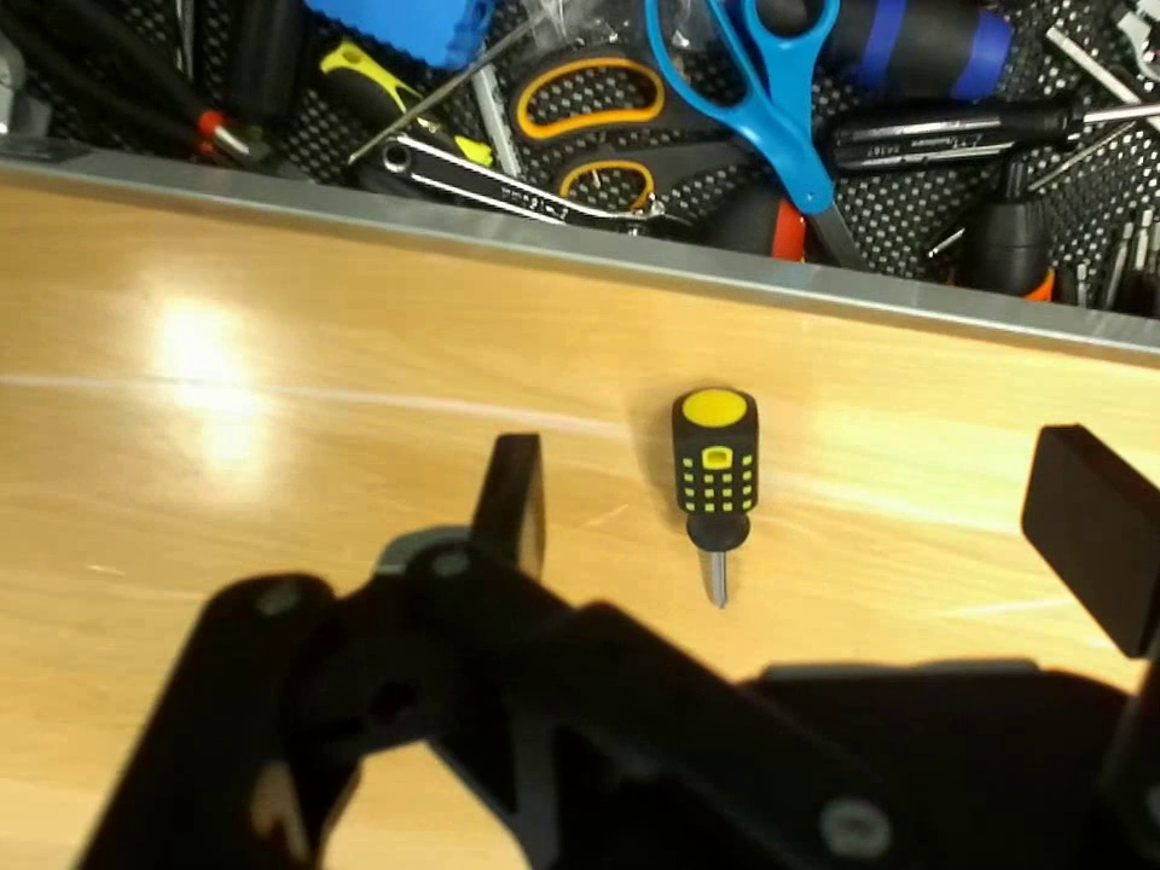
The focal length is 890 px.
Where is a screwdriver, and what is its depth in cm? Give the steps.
Location: (713, 412)
Opposite edges: (677, 497), (757, 497)
Size in pixels = 757 - 677 = 80 px
Real size ≈ 3.0 cm
Depth = focal length * real size / size in pixels = 890 * 3.0 / 80 = 33.4 cm
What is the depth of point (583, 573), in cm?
38.1
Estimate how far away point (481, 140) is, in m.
0.42
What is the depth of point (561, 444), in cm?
35.6
